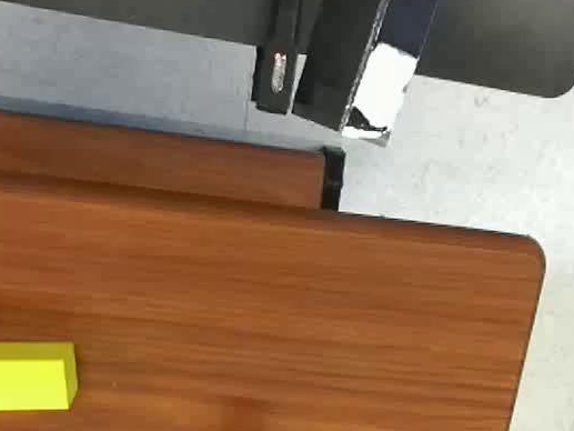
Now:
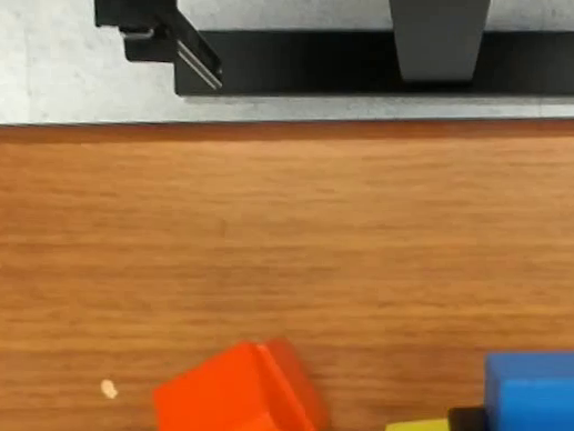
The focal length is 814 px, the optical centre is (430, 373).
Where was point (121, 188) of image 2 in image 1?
out of view
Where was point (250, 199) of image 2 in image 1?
out of view
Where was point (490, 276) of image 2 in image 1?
[16, 269]
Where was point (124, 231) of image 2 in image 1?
out of view
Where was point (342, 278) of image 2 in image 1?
out of view
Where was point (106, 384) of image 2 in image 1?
out of view
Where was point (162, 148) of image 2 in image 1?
out of view
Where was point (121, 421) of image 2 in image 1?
out of view
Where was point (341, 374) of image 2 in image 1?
out of view
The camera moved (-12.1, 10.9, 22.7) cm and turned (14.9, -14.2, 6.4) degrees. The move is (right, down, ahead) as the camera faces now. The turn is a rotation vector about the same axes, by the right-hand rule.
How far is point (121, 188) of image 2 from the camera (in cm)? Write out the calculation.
Match in image 1: out of view, so can't triangulate
Estimated depth ~ 23.4 cm
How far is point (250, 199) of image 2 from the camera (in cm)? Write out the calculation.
Match in image 1: out of view, so can't triangulate
Estimated depth ~ 23.4 cm
